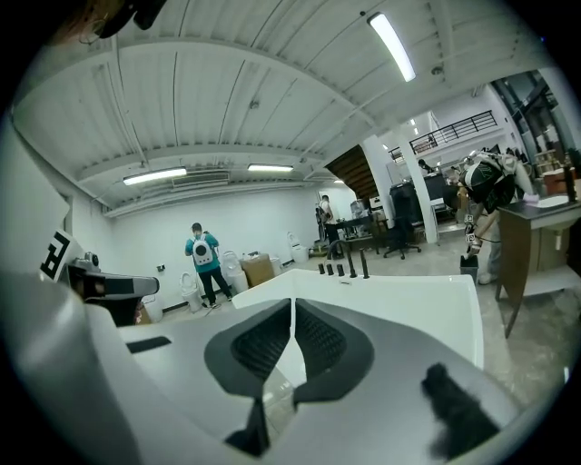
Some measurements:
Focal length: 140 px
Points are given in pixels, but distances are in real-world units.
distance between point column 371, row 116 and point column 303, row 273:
3.51m
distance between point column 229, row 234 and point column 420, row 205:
4.57m
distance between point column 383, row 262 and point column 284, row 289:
1.90m
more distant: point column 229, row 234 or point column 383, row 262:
Point column 229, row 234
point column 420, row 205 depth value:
2.15m
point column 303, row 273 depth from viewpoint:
1.32m
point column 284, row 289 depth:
1.39m
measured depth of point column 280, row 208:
4.63m
